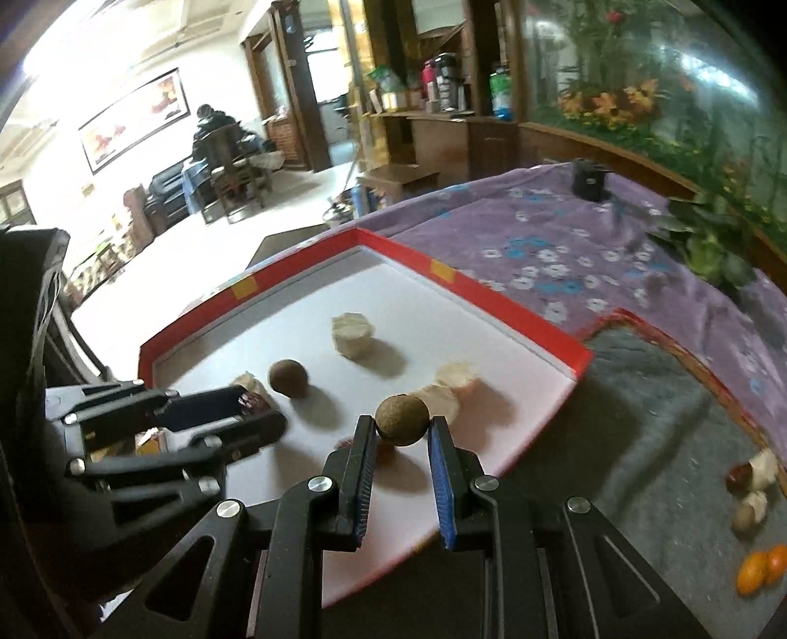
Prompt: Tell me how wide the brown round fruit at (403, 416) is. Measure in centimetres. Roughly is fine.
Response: 2 cm

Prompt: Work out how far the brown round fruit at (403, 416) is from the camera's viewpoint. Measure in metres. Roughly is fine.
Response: 0.12 m

